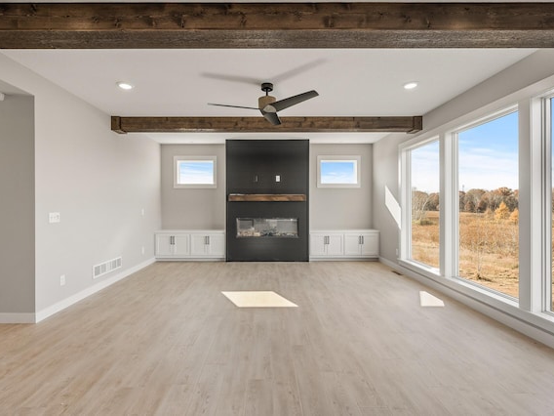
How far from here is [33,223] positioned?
10.6ft

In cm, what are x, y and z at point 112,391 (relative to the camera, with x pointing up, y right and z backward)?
(-126, -113, -204)

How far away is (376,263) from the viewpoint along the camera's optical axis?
21.8ft

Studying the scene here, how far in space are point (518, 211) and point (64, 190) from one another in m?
5.23

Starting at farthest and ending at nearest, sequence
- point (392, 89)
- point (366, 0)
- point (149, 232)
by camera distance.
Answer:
1. point (149, 232)
2. point (392, 89)
3. point (366, 0)

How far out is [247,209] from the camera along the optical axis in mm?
6839

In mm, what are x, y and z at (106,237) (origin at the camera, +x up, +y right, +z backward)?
(-475, -2722, -4740)

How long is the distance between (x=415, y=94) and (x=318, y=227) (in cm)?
392

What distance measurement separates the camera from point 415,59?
3.04 metres

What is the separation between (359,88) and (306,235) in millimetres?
3741

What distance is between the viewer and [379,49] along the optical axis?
2832 mm

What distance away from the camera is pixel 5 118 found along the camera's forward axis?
10.5 ft

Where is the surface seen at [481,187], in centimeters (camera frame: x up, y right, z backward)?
(27, 259, -386)

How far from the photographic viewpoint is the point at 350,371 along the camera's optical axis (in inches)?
90.0

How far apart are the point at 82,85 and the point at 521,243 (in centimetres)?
522

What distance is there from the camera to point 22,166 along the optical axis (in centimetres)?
321

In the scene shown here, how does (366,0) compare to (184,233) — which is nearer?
(366,0)

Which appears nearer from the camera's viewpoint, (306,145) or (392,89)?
(392,89)

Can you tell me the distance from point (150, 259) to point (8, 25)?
5.05 m

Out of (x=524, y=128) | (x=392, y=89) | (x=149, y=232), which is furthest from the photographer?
(x=149, y=232)

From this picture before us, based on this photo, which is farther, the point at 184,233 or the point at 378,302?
the point at 184,233

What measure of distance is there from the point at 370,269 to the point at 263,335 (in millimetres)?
3677

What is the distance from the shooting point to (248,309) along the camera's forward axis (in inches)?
145
